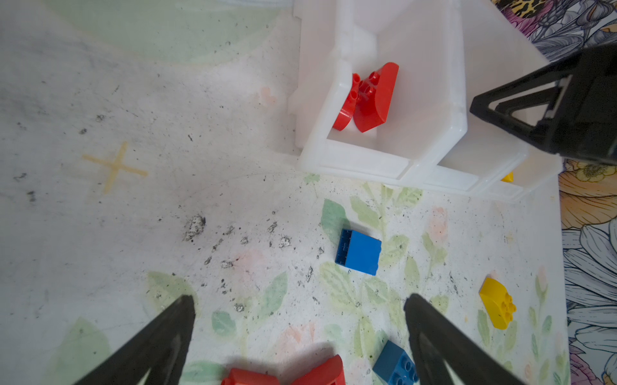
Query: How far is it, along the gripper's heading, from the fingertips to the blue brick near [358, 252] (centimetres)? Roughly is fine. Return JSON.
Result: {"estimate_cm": 9}
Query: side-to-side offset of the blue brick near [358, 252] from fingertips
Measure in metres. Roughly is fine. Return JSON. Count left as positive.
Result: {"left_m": -0.05}
